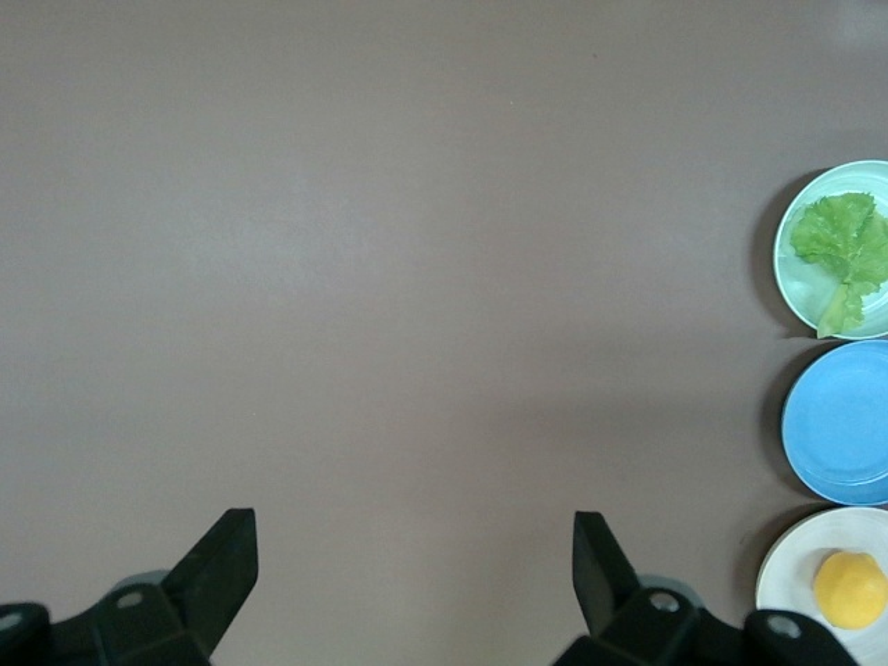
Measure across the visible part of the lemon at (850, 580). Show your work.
Physical size ≈ 8.7 cm
Edge pixels: (850, 552), (850, 629)
Size in pixels = 629 - 552 = 77 px
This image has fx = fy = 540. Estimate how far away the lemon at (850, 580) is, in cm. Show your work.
Distance = focal length * physical size / size in pixels = 540 * 8.7 / 77 = 61.0 cm
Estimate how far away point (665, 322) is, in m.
0.633
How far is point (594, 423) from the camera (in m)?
0.645
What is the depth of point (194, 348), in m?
0.641
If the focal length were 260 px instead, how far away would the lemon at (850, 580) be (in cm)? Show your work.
Distance = focal length * physical size / size in pixels = 260 * 8.7 / 77 = 29.4 cm
